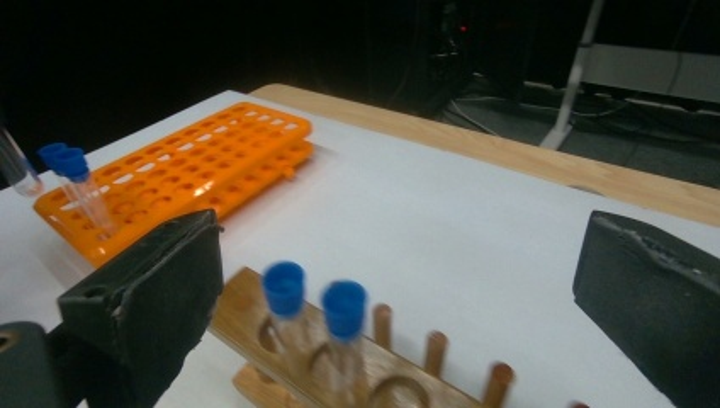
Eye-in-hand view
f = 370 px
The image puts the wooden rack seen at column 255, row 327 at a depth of 16.7 centimeters.
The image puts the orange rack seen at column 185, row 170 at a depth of 35.2 centimeters.
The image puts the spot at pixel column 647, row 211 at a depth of 33.1 centimeters.
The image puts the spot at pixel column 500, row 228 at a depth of 32.6 centimeters.
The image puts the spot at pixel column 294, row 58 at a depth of 162.9 centimeters.
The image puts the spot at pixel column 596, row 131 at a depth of 162.7 centimeters.
